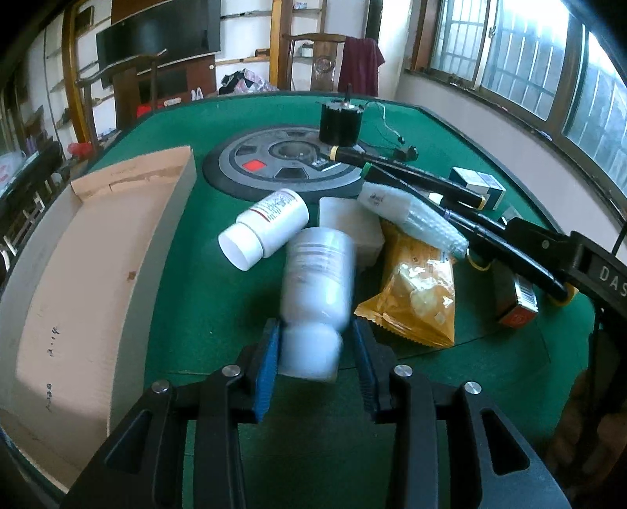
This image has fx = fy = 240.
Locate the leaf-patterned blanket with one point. leaf-patterned blanket not found
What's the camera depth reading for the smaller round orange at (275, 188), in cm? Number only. can't see any smaller round orange
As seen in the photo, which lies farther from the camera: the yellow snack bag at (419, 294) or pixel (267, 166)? pixel (267, 166)
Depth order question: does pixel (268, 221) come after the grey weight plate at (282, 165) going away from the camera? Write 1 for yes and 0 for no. 0
